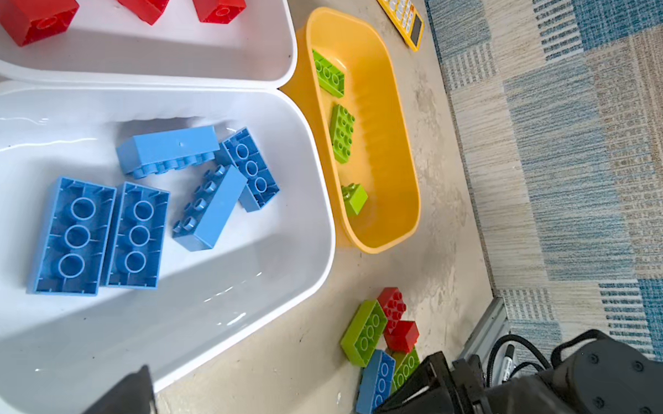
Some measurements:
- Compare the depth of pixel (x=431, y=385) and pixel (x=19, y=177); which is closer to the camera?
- pixel (x=19, y=177)
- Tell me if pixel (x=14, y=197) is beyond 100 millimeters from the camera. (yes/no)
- yes
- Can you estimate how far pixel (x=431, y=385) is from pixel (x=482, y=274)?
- 491 millimeters
